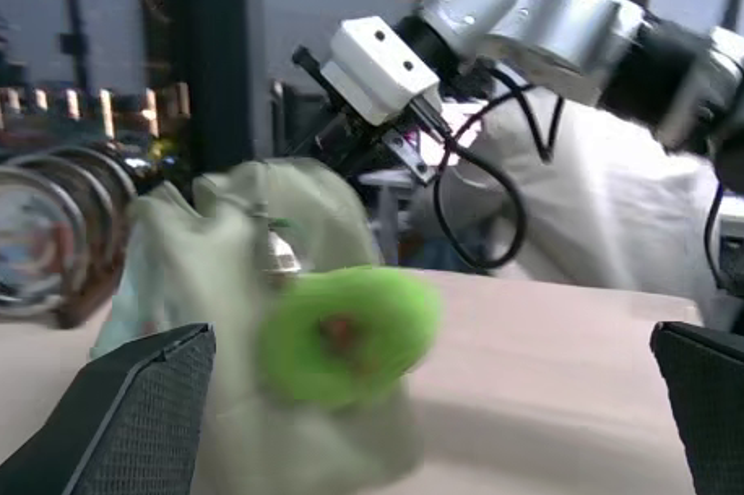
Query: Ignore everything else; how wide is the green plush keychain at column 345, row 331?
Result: About 7.6 centimeters, judging by the image.
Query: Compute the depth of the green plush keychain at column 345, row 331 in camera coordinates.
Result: Roughly 28.1 centimeters.
